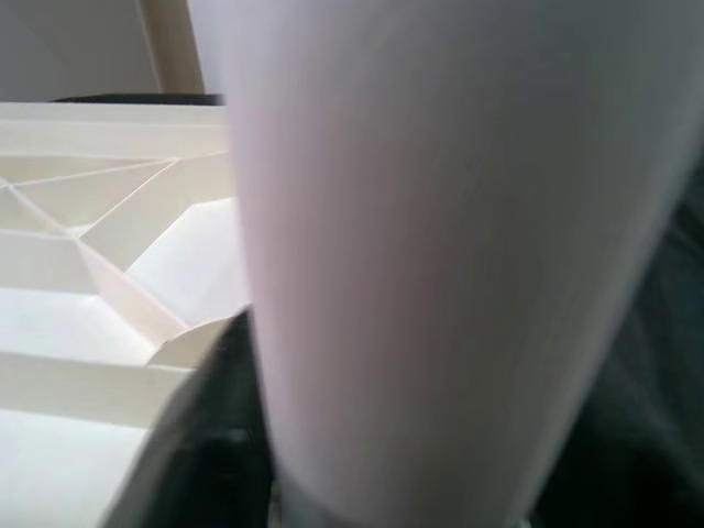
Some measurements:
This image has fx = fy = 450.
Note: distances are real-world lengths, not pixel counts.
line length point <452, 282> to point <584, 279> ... 2.2 centimeters
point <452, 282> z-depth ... 5.6 centimeters
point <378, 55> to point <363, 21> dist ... 0.4 centimeters
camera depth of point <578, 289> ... 6.2 centimeters
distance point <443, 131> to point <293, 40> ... 2.2 centimeters
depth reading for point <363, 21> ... 5.0 centimeters
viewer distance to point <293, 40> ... 5.5 centimeters
